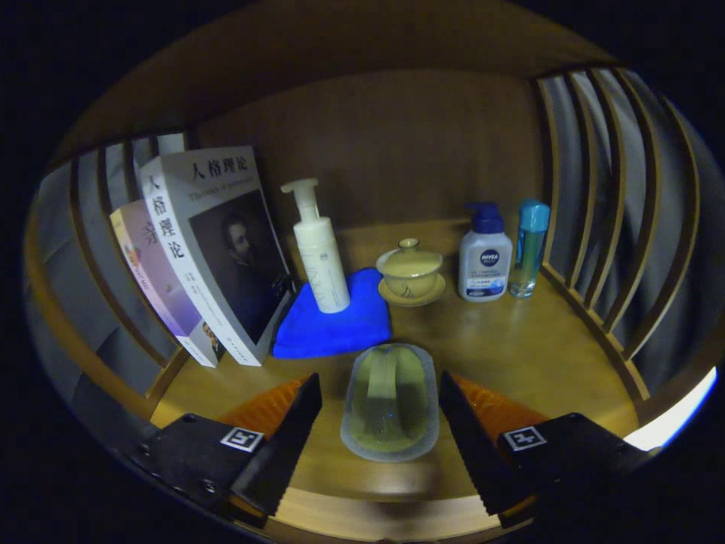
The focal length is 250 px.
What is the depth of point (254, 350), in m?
0.236
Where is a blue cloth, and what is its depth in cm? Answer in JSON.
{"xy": [316, 335], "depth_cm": 25.2}
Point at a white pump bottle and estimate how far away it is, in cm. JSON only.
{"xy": [313, 229], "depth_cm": 24.5}
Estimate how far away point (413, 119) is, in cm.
24.9
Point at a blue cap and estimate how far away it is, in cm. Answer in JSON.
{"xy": [535, 210], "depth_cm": 21.8}
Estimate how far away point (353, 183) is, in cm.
30.5
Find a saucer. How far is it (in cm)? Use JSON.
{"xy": [394, 299], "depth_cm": 30.2}
